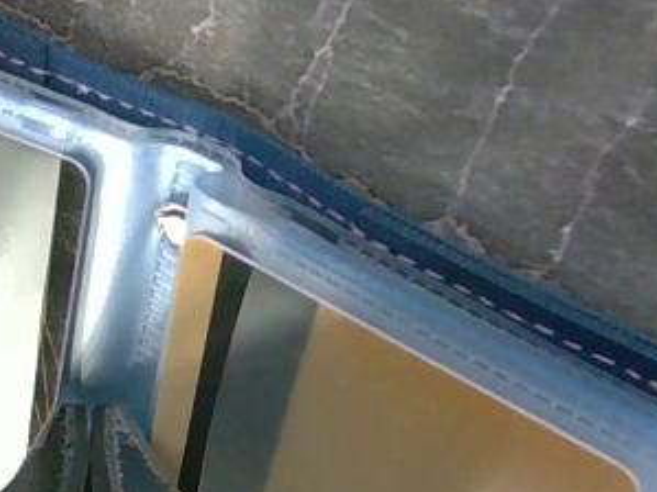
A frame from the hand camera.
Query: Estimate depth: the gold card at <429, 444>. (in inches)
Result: Estimated at 4.2 in.
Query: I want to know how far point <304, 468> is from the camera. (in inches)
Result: About 4.5 in.
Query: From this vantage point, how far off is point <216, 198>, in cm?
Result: I'd estimate 10.8 cm.
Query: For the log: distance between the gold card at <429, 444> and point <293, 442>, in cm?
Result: About 1.7 cm, straight-line.
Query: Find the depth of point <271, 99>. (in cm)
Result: Looks like 11.2 cm.
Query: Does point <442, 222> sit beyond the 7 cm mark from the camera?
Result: yep
